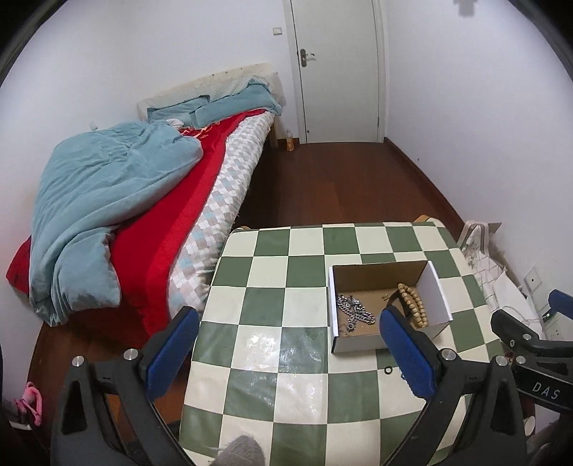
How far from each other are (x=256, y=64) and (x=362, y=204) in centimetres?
164.6

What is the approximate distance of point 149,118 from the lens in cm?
177.1

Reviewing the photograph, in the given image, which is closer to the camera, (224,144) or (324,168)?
(224,144)

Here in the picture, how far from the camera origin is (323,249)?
1.520ft

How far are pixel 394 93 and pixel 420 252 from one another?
1.962 metres

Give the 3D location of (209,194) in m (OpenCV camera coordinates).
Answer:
(-0.246, -0.152, 0.649)

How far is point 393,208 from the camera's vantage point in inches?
49.97

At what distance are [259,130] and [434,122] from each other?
1.193 meters

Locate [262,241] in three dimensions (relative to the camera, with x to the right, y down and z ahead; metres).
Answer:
(-0.058, -0.004, 0.499)

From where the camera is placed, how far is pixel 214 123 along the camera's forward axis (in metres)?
1.476

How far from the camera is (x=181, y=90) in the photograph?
1.662 metres

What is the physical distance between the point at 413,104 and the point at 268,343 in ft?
6.244

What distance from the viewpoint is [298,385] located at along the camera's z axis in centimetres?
27.3

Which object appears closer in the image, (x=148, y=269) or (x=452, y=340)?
(x=452, y=340)

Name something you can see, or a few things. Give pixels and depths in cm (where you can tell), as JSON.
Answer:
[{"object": "closed white door", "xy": [336, 67], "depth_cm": 157.3}, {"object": "silver chain", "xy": [352, 308]}, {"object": "bed", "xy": [118, 200], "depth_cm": 47.8}, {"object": "green-and-white checked table", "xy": [272, 279], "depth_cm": 42.0}, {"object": "open cardboard box", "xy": [439, 290], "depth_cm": 27.9}]

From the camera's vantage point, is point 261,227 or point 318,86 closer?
point 261,227

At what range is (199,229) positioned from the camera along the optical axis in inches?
20.85

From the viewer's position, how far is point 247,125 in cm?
125.3
